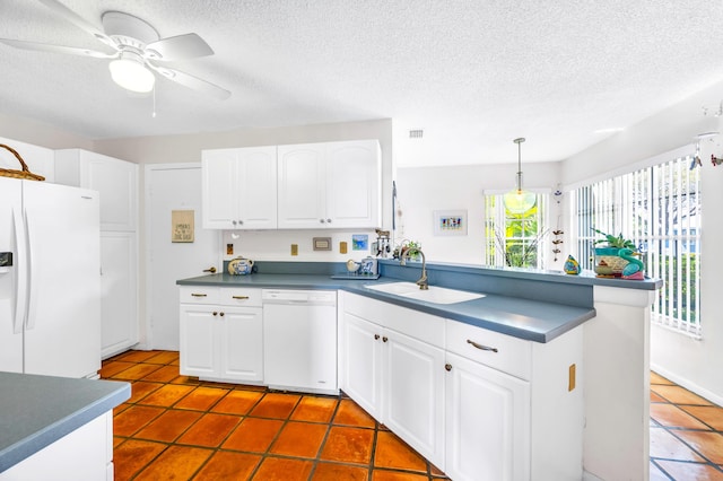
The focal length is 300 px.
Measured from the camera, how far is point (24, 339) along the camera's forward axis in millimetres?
2158

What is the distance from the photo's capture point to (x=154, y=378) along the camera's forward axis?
8.75 feet

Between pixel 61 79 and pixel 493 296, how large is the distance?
3.36 metres

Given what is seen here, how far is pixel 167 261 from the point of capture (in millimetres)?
3305

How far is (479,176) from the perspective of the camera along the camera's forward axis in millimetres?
5090

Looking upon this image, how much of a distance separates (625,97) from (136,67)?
355cm

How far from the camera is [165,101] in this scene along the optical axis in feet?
8.36

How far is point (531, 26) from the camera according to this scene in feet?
5.46

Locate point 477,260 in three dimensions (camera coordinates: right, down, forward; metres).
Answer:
(1.98, 0.34, 5.15)

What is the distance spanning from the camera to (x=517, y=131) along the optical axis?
339 cm

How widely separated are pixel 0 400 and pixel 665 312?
430 cm

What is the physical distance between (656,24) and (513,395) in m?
2.11

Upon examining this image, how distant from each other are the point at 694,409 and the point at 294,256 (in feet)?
11.3

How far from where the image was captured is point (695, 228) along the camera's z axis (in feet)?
8.43

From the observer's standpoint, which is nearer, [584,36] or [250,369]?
[584,36]

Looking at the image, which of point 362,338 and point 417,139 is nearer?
point 362,338

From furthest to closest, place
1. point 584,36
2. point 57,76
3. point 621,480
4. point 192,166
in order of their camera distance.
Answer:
1. point 192,166
2. point 57,76
3. point 584,36
4. point 621,480

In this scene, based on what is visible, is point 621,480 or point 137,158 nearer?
point 621,480

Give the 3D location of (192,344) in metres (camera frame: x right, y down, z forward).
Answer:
(-1.42, 0.88, 2.54)

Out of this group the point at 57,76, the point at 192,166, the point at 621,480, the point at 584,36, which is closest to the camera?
the point at 621,480

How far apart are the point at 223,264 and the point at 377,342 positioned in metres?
2.06

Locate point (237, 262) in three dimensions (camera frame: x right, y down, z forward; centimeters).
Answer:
(-122, 22, 296)

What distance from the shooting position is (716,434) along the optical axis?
1.93 metres
